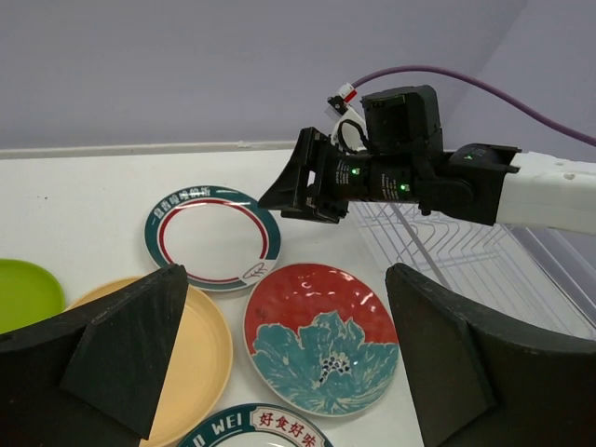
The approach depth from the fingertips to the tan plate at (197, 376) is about five centimetres.
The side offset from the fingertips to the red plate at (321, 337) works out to three centimetres to the right.
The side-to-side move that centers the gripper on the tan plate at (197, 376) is eleven centimetres to the left.
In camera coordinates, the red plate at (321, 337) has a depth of forty-eight centimetres.
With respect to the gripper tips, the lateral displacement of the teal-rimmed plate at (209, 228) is thirteen centimetres to the left.
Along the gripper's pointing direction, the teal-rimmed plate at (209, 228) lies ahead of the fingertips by twenty-seven centimetres.
